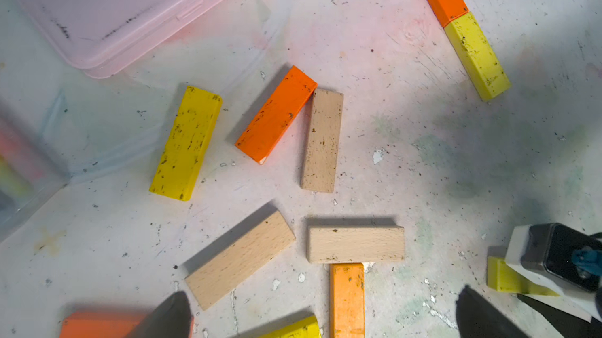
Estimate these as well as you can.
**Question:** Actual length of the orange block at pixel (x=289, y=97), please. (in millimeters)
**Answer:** Around 86 mm.

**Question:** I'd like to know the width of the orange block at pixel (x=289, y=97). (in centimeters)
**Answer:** Around 2.8 cm.

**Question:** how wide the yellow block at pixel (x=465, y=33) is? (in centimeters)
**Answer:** Around 3.4 cm.

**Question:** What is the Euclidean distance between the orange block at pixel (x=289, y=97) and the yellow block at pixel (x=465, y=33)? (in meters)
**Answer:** Around 0.200 m.

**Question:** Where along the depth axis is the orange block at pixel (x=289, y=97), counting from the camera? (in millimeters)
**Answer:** Around 249 mm.

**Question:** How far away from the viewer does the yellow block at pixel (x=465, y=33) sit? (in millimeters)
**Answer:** Around 290 mm.

